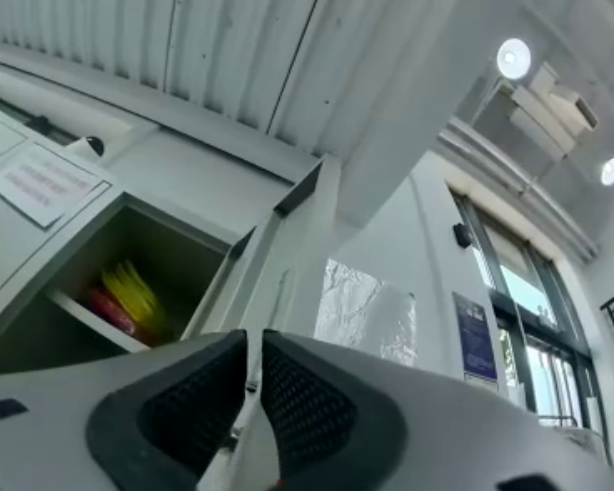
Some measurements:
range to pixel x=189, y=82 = 120.1 centimeters
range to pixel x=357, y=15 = 89.7 centimeters
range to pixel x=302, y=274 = 17.9 centimeters
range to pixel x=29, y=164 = 31.4 centimeters
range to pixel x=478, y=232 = 295.3 centimeters
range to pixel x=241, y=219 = 112.0 centimeters
